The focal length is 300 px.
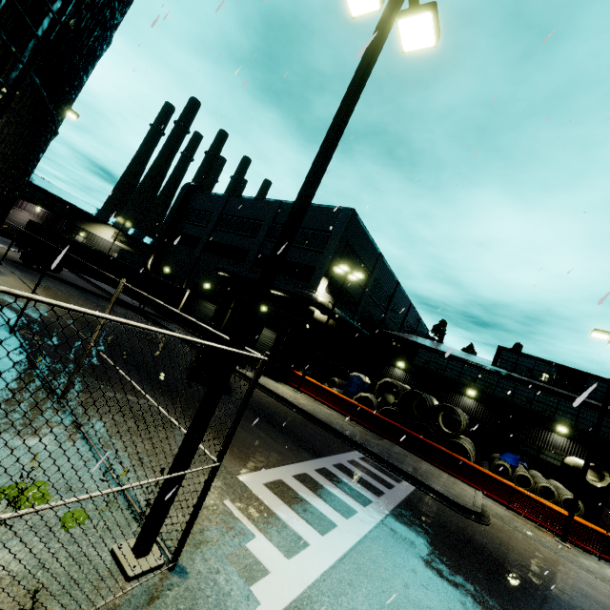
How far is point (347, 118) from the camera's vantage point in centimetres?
482

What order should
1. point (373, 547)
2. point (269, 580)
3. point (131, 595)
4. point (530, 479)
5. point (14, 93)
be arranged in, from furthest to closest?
point (530, 479)
point (373, 547)
point (14, 93)
point (269, 580)
point (131, 595)

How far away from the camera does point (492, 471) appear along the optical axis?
727 inches

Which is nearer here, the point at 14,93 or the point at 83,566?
the point at 83,566

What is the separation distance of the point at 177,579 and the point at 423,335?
2266 inches

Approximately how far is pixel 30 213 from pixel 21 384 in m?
54.9

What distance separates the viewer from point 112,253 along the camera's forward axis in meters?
54.8

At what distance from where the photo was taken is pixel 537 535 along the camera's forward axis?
13.3 m

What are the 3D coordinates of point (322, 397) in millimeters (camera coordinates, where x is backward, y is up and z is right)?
(-21828, -6651, 1262)

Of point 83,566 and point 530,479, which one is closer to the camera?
point 83,566

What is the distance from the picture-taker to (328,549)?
623 cm

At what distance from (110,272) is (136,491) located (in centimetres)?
2669

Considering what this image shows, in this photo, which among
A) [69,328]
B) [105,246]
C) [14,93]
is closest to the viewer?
[14,93]

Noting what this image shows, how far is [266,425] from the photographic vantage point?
40.2 feet

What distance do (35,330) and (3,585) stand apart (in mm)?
10925

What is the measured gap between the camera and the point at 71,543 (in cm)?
388

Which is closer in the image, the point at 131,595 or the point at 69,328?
the point at 131,595

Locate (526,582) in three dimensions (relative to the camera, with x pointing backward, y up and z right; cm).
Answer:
(-864, -787, 628)

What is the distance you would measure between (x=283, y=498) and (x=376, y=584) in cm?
254

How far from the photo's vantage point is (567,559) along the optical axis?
12.1 m

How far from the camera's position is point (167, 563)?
420 centimetres

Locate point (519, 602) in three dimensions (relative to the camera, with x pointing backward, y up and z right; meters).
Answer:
(-7.44, -7.26, 5.24)

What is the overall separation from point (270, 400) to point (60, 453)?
1185 centimetres
